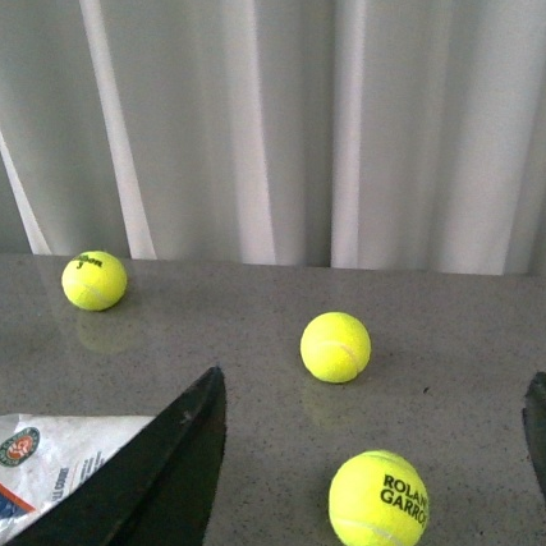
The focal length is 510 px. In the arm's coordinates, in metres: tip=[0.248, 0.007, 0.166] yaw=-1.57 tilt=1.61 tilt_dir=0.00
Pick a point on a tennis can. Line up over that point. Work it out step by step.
Tennis can: at (7, 467)
Spot straight below the gripper: below the picture
Error right in the picture ≈ -0.233 m
Error up in the picture ≈ 0.164 m
Picture right, in the arm's axes = (cos(yaw), sin(yaw)) = (cos(-1.57), sin(-1.57)) = (0.001, -1.000)
Picture up, in the arm's axes = (-sin(yaw), cos(yaw)) = (1.000, 0.001)
Move = error right * picture right + error up * picture up = -0.233 * (0.001, -1.000) + 0.164 * (1.000, 0.001) = (0.164, 0.233) m
Goal = tip + move = (0.248, 0.007) + (0.164, 0.233) = (0.412, 0.240) m
Length of the move = sqrt(0.164^2 + 0.233^2) = 0.285 m
Lined up before the move (within 0.02 m)? 0.285 >= 0.02, so no
